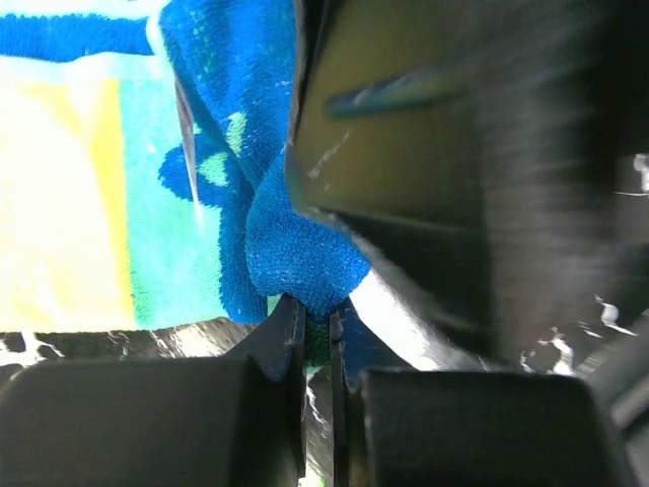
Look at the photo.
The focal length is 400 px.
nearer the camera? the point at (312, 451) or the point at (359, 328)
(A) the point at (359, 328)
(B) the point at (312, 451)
A
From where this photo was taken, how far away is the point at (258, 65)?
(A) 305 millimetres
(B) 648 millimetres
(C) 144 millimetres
C
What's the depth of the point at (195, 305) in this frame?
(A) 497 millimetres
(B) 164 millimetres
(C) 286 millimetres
B
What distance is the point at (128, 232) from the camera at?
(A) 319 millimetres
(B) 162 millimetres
B
